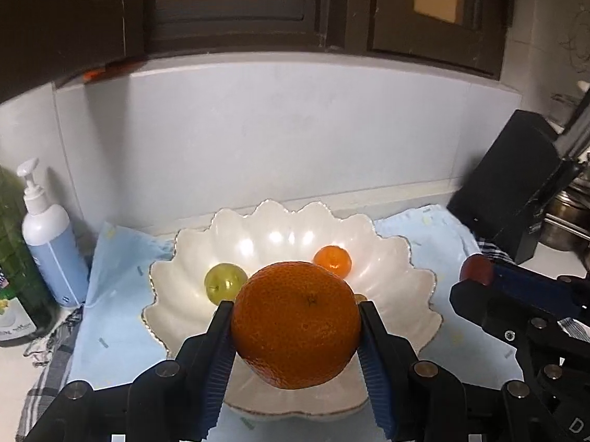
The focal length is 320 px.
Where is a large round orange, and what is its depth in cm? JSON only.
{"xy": [295, 327], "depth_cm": 9.2}
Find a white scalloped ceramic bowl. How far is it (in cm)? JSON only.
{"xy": [274, 233], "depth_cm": 40.4}
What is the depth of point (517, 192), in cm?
38.5
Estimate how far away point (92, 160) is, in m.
0.30
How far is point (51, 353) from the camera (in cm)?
25.1
